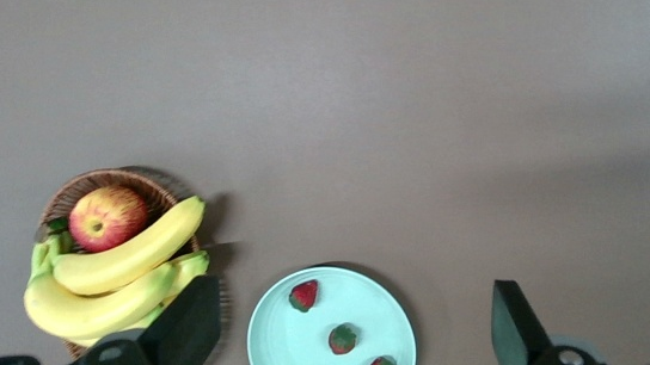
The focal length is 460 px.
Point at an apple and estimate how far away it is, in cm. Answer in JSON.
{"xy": [108, 216], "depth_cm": 50.1}
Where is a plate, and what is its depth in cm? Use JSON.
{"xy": [281, 340], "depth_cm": 56.3}
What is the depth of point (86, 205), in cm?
50.1
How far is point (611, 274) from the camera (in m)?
0.518
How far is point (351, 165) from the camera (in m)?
0.540
